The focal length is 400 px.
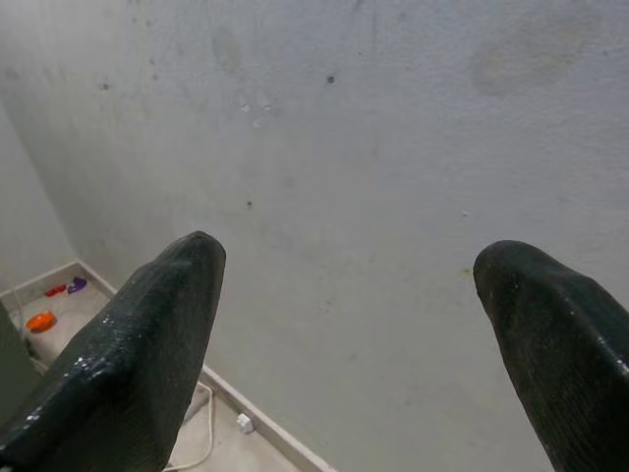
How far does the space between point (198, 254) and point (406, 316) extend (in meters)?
0.40

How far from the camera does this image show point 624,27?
236 millimetres

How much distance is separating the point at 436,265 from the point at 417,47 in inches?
7.86

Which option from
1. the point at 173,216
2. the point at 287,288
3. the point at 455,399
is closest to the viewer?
the point at 455,399

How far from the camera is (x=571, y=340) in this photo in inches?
2.60

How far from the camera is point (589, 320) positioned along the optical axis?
0.07m

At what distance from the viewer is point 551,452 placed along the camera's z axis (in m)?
0.07

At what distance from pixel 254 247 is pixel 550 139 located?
1.424 feet

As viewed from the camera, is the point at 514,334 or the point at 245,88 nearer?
the point at 514,334

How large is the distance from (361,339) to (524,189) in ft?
0.97

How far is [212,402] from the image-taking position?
1.02 meters

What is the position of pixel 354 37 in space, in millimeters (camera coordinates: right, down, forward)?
(39, -175, 357)

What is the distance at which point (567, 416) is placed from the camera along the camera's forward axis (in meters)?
0.07

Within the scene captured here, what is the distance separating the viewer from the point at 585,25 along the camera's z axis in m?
0.25

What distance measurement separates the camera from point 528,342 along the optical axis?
7.9cm

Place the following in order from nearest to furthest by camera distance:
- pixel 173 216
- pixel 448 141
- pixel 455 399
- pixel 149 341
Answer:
pixel 149 341 → pixel 448 141 → pixel 455 399 → pixel 173 216

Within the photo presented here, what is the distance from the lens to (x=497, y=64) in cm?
28.8

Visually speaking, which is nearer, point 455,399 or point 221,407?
point 455,399

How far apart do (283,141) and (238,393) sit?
705 mm

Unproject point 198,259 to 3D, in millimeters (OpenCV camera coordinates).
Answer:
(-24, 6, 85)

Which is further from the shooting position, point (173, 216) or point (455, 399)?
point (173, 216)

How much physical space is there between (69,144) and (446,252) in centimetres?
102.0

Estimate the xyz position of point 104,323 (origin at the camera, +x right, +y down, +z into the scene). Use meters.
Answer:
(-0.032, 0.014, 0.062)
